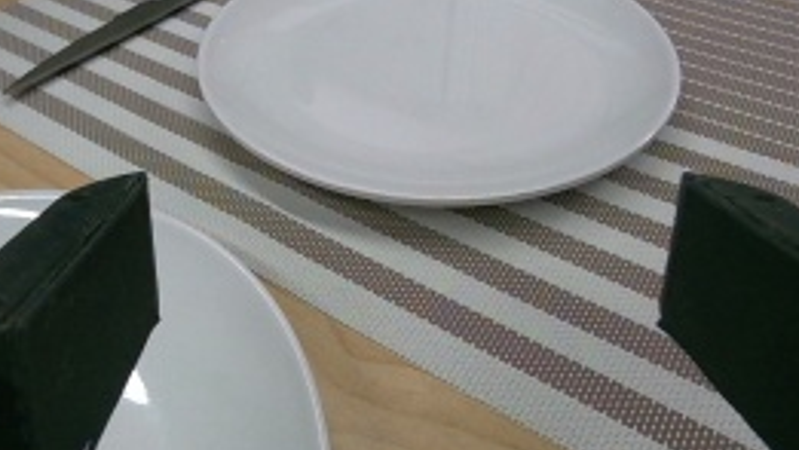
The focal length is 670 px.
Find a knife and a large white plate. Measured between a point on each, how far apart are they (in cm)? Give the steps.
Knife: at (154, 7), depth ≈ 34.7 cm
Large white plate: at (439, 75), depth ≈ 29.4 cm
Offset in the image plane ≈ 14.8 cm
Depth offset = 34.7 − 29.4 = 5.3 cm
Total distance = √(offset in the image plane² + depth offset²) = √(14.8² + 5.3²) = 15.7 cm
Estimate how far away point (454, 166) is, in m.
0.246
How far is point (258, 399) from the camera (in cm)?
16.6
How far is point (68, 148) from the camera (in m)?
0.269
